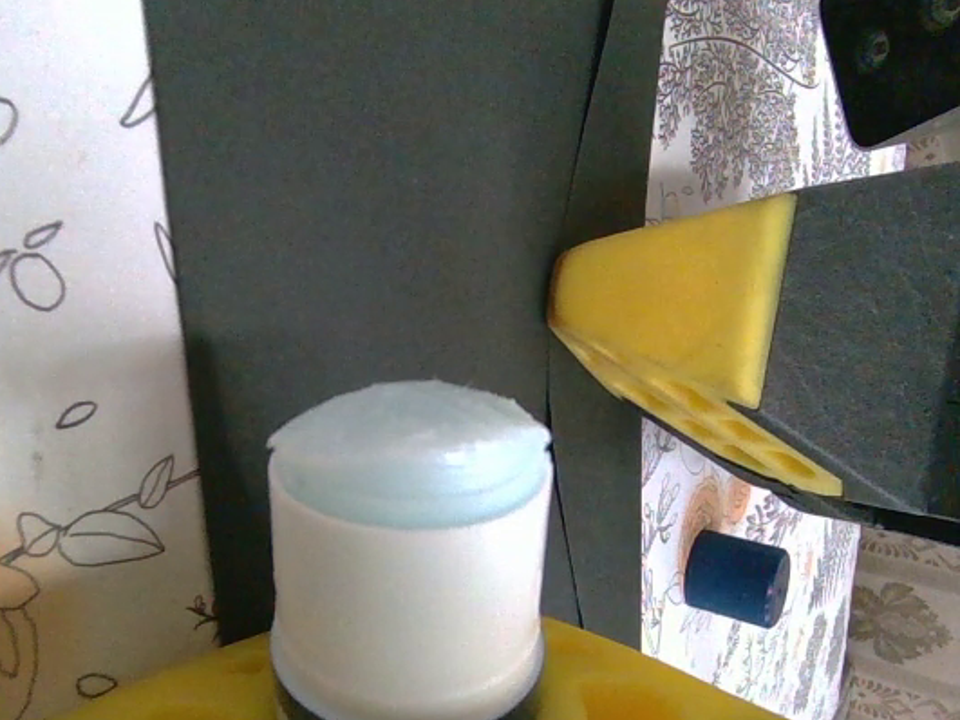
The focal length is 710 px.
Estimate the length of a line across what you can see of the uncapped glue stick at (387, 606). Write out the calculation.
True size ≈ 2.3 cm
Edge pixels: (275, 606), (539, 606)
Size in the image = 539 - 275 = 264 px
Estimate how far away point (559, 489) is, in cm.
14.7
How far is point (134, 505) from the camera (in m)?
0.077
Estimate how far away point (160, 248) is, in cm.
7.6
